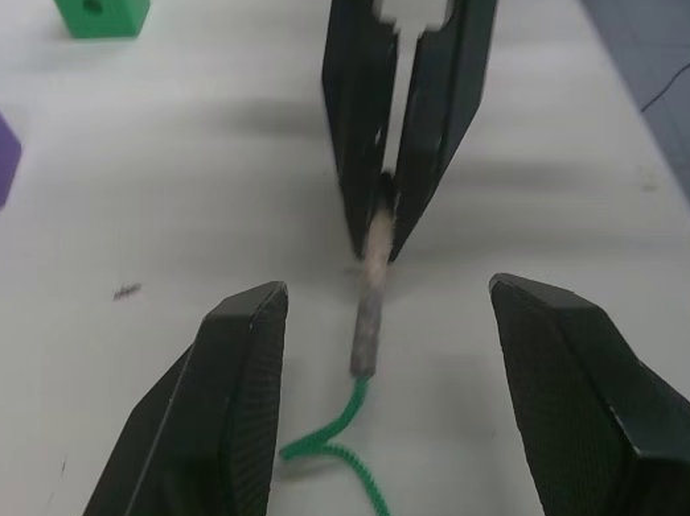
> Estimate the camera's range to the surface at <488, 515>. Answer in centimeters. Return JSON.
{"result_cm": 10.4}
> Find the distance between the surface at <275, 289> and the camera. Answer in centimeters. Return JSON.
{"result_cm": 9.1}
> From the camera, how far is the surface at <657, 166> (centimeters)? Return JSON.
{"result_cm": 16.5}
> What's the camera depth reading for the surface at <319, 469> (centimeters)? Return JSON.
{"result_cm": 11.2}
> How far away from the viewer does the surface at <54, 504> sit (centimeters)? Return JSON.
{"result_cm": 11.0}
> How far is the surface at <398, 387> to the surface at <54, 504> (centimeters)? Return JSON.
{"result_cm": 7.8}
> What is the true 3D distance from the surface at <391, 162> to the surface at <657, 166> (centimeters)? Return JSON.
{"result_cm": 8.6}
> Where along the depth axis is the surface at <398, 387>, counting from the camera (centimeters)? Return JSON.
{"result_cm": 11.9}
